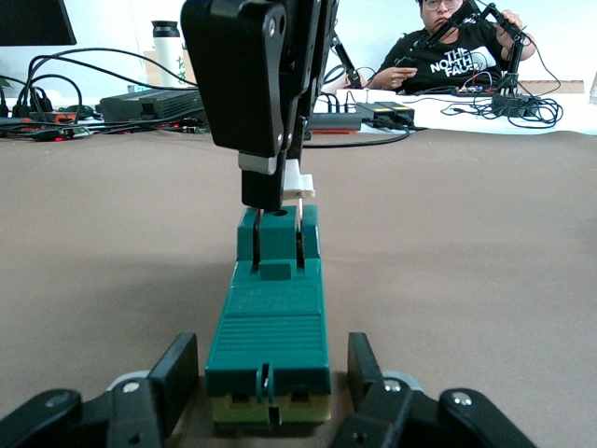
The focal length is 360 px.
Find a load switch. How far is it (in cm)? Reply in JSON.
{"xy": [271, 327], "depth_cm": 14.0}
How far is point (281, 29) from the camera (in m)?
0.123
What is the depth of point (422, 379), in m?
0.153
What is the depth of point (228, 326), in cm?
14.1
